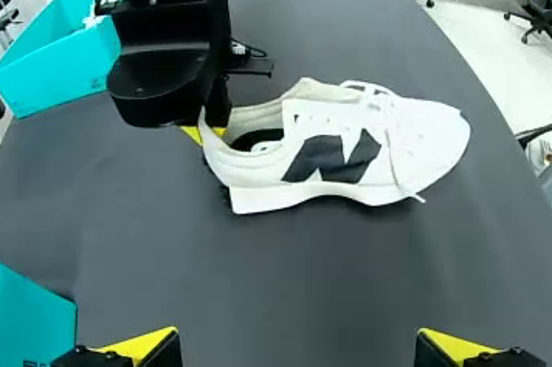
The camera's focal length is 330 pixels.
Q1. Scanning the photo from the right edge inward, does the shoe show up later than the black insole?
A1. no

Q2. If you slide a card upward over the picture from the bottom, which of the black insole or the shoebox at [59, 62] disappears sooner?
A2. the black insole

Q3. Suppose the shoe and the black insole switched positions. On which side of the black insole would the shoe then be, left or right?
A3. left

Q4. If the camera had to face away from the shoebox, which way would it rotate, left or right?
A4. right

Q5. Poking the shoebox so it moves toward the image's vertical centre line: right or left side?
A5. left

Q6. With y measured upward from the image's bottom edge, is the y of the shoe greater than the y of the shoebox?
A6. no

